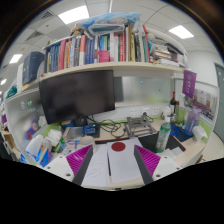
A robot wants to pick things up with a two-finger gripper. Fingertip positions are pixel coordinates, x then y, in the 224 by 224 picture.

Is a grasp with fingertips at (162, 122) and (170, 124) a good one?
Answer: Yes

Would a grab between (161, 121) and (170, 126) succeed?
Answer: Yes

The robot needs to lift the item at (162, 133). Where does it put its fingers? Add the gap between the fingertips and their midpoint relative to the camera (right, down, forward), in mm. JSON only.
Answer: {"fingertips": [[160, 123], [173, 123]], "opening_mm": 74, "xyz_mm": [268, 59, 364]}

